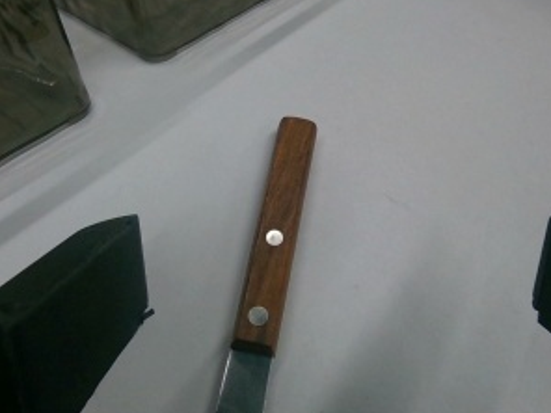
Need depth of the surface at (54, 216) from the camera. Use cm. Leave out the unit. 15.1
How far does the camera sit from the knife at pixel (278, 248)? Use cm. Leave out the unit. 13.5
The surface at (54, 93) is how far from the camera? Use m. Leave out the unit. 0.164
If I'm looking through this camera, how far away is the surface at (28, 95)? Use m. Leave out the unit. 0.155
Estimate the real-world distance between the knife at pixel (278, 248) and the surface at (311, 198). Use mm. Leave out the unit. 34
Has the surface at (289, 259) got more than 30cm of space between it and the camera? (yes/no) No.
